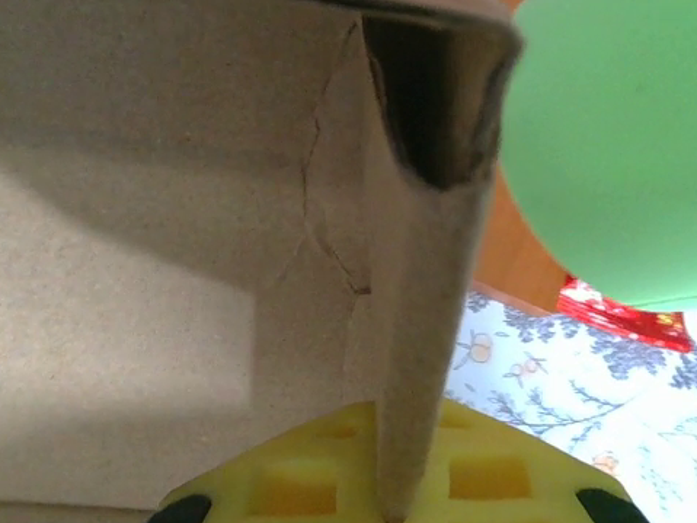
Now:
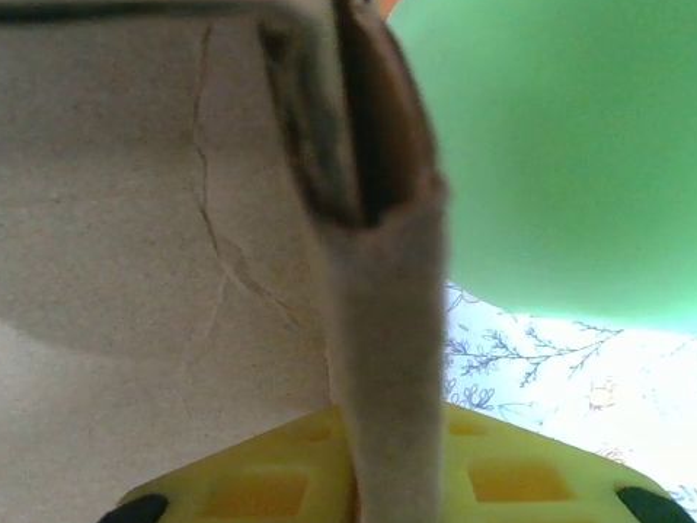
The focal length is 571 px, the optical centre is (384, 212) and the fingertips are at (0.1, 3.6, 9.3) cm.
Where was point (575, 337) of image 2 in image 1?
[577, 407]
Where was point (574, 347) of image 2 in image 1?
[576, 418]
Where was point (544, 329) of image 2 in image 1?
[548, 396]
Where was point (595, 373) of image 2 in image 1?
[596, 448]
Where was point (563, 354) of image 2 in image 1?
[566, 425]
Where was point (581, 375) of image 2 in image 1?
[582, 447]
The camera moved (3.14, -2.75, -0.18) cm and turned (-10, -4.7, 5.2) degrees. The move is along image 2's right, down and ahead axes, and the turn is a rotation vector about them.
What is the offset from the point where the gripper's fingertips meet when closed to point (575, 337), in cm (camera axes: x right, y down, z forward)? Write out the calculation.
In image 1: (577, 407)
Lens distortion: small
With the camera's turn undone = (577, 407) rotated by (10, 4.7, -5.2) degrees = (634, 286)
Disparity in x = 634 - 575 = 59 px
Pixels from centre = 634 - 384 = 250 px
Depth = (focal length * move right - pixels from centre * move ahead) / disparity = (571 * 3.14 - 250 * (-0.18)) / 59 = (1792.94 - (-45)) / 59 = 1837.94 / 59 = 31.2 cm
Right of the camera = (x - centre x) * depth / focal length = (575 - 384) * 31.2 / 571 = 10.4 cm
Down from the camera = (y - centre y) * depth / focal length = (337 - 212) * 31.2 / 571 = 6.8 cm
From the fingertips = (right, down, depth) - fingertips = (10.4, 6.8, 31.2) - (0.1, 3.6, 9.3) = (10.3, 3.2, 21.9) cm
Would closing now pinch that exact spot? no
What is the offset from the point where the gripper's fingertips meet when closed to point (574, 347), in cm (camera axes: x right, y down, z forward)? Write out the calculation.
In image 1: (576, 418)
Lens distortion: small
With the camera's turn undone = (576, 418) rotated by (10, 4.7, -5.2) degrees = (633, 296)
Disparity in x = 633 - 574 = 59 px
Pixels from centre = 633 - 384 = 249 px
Depth = (focal length * move right - pixels from centre * move ahead) / disparity = (571 * 3.14 - 249 * (-0.18)) / 59 = (1792.94 - (-44.82)) / 59 = 1837.76 / 59 = 31.1 cm
Right of the camera = (x - centre x) * depth / focal length = (574 - 384) * 31.1 / 571 = 10.3 cm
Down from the camera = (y - centre y) * depth / focal length = (347 - 212) * 31.1 / 571 = 7.4 cm
From the fingertips = (right, down, depth) - fingertips = (10.3, 7.4, 31.1) - (0.1, 3.6, 9.3) = (10.2, 3.8, 21.8) cm
Would closing now pinch that exact spot? no
